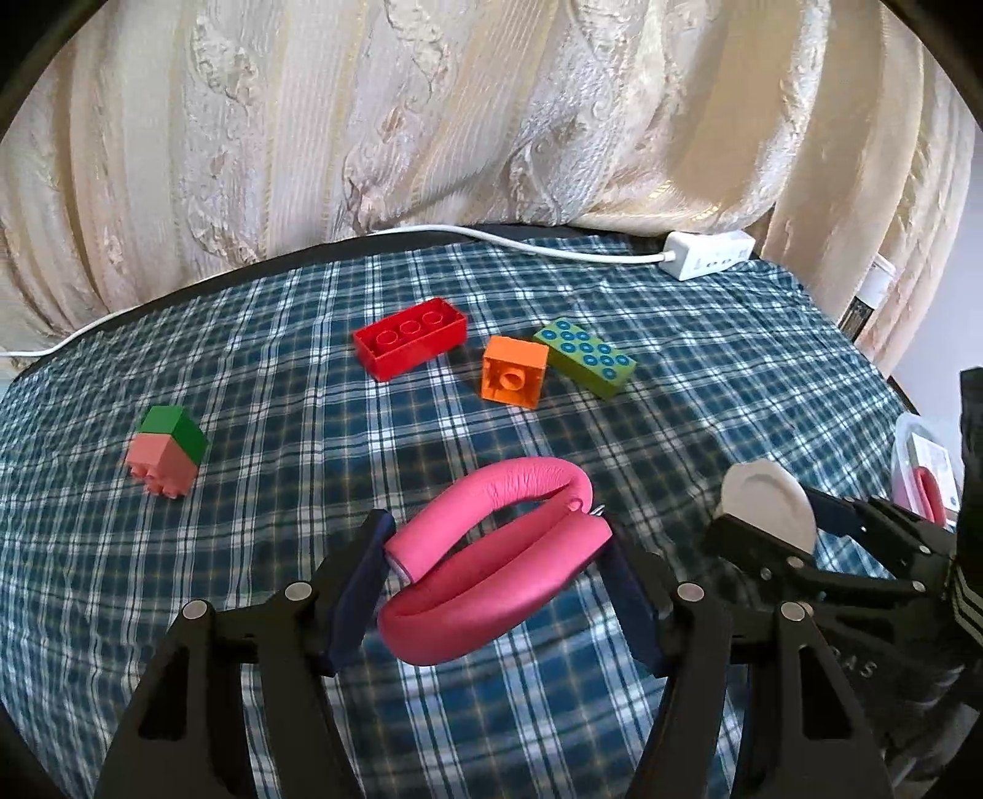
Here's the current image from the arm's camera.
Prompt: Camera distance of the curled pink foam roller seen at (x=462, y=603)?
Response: 8.3 centimeters

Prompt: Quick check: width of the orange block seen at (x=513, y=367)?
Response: 3.1 centimeters

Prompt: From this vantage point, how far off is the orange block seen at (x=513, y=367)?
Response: 19.1 centimeters

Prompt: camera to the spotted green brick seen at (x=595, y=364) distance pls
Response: 21.1 centimeters

